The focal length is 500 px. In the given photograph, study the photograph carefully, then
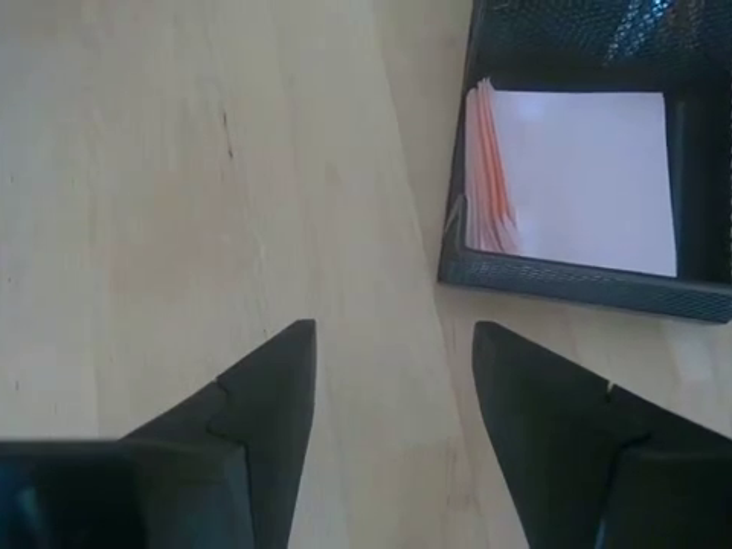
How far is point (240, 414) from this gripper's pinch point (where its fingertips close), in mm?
50

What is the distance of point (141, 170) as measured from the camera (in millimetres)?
224

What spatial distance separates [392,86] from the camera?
0.731ft

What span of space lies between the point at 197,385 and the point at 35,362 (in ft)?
0.233

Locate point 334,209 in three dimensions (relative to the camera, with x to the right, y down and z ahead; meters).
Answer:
(-0.014, -0.028, 0.213)

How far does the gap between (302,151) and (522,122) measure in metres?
0.095

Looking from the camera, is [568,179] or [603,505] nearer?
[603,505]

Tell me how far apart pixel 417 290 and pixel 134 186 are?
5.39 inches

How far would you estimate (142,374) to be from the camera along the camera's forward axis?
200 millimetres

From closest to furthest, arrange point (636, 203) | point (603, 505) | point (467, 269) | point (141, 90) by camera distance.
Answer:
point (603, 505)
point (467, 269)
point (636, 203)
point (141, 90)

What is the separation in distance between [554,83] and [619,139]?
0.036m

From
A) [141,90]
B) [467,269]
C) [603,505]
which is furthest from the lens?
[141,90]

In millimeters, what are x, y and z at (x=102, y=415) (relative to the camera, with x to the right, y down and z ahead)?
(-107, 58, 196)

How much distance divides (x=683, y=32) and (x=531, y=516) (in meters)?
0.192

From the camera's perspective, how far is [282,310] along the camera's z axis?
0.205 meters

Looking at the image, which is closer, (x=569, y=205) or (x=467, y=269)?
(x=467, y=269)

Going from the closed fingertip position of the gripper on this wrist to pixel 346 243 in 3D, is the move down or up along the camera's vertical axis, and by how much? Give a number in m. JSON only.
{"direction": "up", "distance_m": 0.032}

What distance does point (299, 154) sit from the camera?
22.0 centimetres

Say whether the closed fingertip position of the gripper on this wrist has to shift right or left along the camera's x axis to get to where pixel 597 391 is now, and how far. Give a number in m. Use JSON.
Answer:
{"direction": "right", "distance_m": 0.028}

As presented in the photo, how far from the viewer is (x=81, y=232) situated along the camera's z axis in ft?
0.707

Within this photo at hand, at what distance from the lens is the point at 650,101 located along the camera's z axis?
0.208 meters

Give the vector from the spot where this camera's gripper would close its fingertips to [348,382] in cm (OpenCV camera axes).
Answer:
(-1.3, 2.4, 8.6)

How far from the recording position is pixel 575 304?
0.194 meters

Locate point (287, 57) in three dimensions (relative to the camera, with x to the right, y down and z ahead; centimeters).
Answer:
(-3.7, -10.2, 22.8)

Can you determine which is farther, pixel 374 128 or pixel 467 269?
pixel 374 128

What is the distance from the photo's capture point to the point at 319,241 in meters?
0.210

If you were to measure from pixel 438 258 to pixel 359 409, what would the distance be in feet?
0.228
